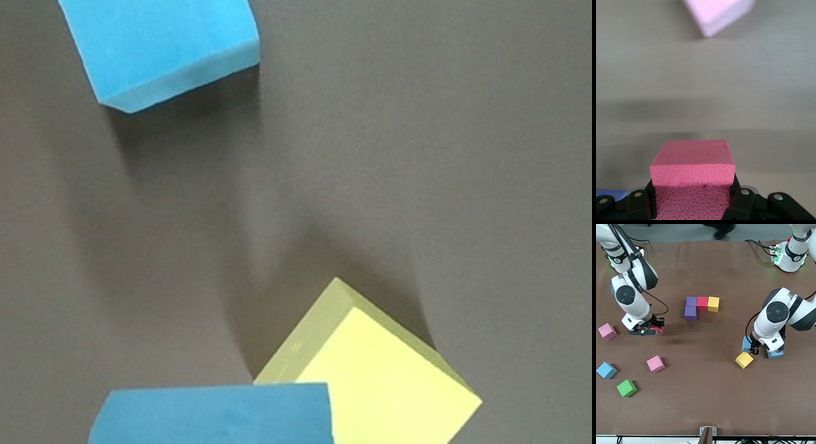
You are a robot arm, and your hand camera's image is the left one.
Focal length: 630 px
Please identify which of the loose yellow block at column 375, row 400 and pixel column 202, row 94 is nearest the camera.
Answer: the loose yellow block at column 375, row 400
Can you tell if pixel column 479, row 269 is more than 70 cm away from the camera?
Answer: no
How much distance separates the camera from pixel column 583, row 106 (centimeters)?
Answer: about 28.5 cm
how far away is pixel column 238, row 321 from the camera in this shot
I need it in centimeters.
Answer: about 28.4 cm
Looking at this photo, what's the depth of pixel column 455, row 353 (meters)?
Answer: about 0.293 m
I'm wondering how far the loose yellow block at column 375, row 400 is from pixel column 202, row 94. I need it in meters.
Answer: about 0.145 m
